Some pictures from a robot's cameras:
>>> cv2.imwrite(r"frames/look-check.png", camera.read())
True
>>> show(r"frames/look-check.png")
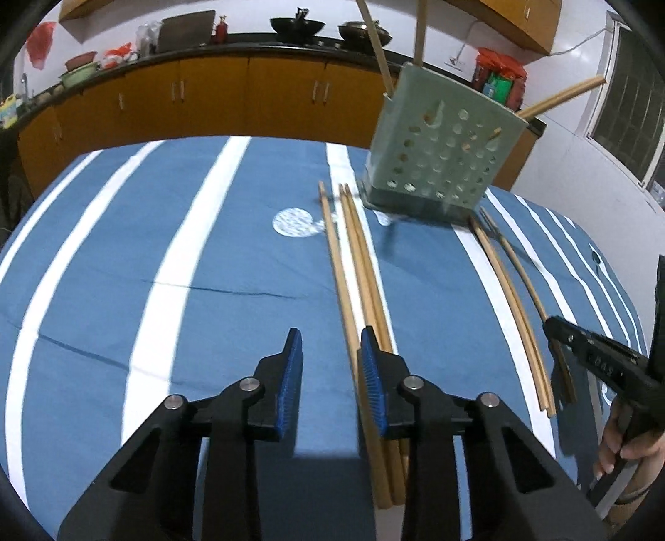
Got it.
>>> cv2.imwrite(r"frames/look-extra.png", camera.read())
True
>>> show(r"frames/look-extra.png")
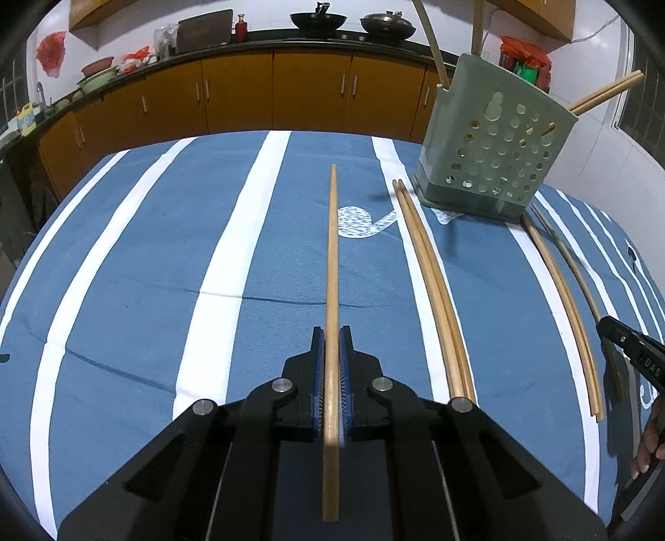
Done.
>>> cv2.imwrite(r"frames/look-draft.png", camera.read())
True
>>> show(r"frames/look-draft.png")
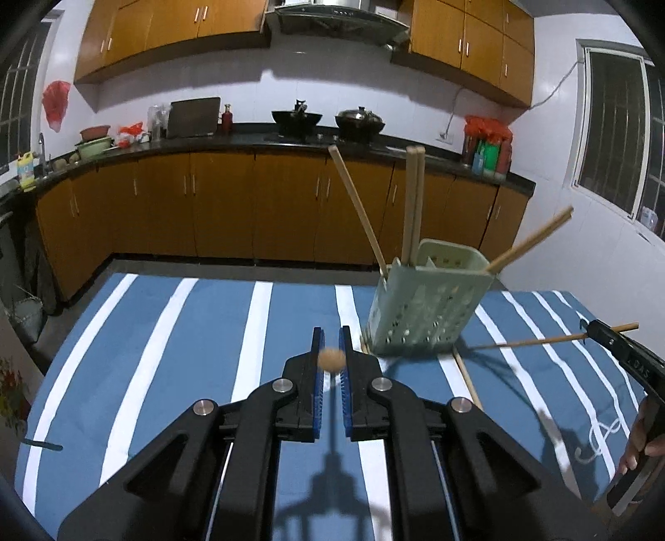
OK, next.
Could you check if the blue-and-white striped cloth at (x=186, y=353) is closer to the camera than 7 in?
Nope.
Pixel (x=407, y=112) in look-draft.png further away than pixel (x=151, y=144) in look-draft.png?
Yep.
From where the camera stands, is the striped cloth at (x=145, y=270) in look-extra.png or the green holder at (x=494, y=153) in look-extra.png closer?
Of the two, the striped cloth at (x=145, y=270) in look-extra.png and the green holder at (x=494, y=153) in look-extra.png, the one nearest the camera is the striped cloth.
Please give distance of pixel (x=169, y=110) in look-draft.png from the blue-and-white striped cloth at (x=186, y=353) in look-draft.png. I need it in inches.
Going straight from pixel (x=169, y=110) in look-draft.png to the blue-and-white striped cloth at (x=186, y=353) in look-draft.png covers 77.2 in.
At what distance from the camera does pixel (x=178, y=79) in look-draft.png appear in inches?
In camera coordinates, pixel (x=178, y=79) in look-draft.png has a depth of 50.1 in.
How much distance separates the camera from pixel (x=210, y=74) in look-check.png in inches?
Pixel (x=210, y=74) in look-check.png appears at a camera distance of 35.0 in.
